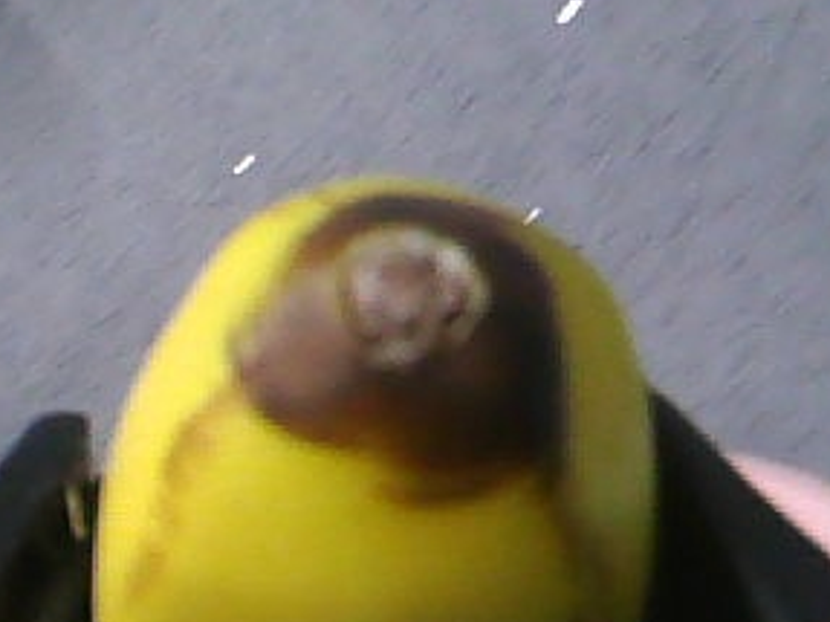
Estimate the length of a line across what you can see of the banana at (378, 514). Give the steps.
True size: about 3.3 cm
Edges: (99, 514), (652, 514)
Apparent size = 652 - 99 = 553 px
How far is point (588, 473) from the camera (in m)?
0.081
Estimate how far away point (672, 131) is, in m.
0.478
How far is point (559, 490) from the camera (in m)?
0.079
